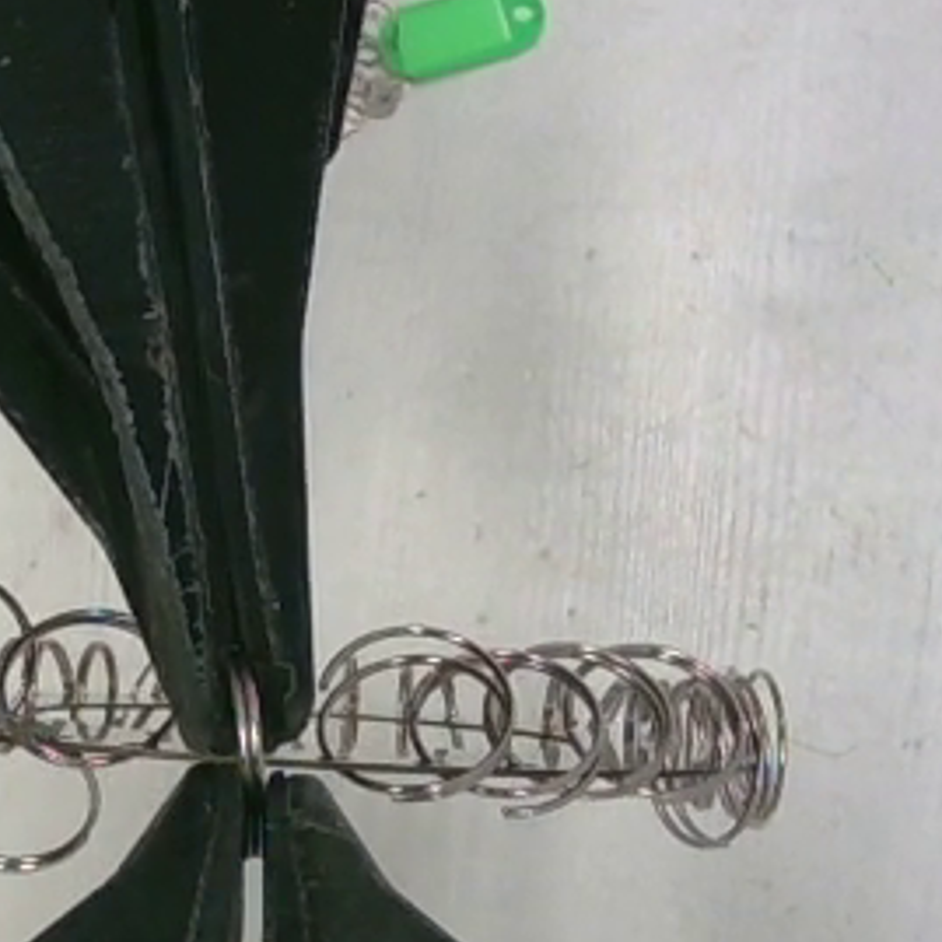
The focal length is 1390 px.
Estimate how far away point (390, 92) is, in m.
0.406
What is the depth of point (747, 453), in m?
0.387
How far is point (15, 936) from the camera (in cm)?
41.8
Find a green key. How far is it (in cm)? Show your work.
Position in the image: (453, 33)
Opposite edges: (384, 52), (543, 8)
Span in pixels = √((543 - 384)² + (52 - 8)²) = 165 px
True span ≈ 4.7 cm
Depth = focal length × true span / span in pixels = 1390 × 4.7 / 165 = 39.6 cm
